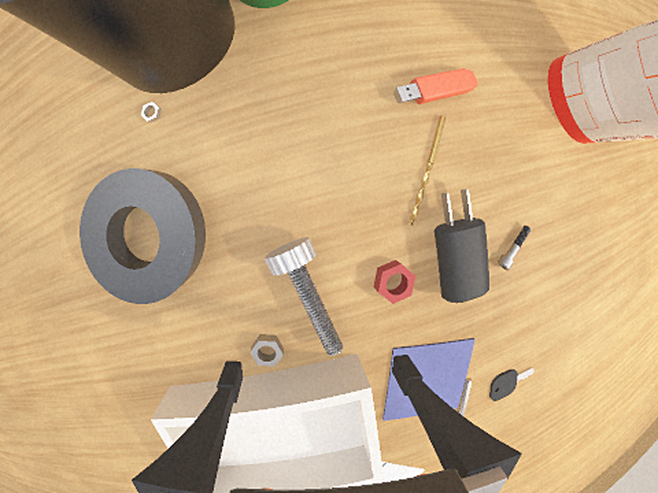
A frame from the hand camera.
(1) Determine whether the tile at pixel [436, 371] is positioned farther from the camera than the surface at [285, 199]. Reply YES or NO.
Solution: YES
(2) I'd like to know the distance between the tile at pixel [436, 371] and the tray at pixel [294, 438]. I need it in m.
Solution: 0.105
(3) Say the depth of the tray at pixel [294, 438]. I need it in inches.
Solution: 7.1
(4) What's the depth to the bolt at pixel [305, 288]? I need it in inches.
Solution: 5.8
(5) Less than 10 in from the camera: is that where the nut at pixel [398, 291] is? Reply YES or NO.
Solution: YES
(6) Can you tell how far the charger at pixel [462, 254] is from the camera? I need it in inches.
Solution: 5.9
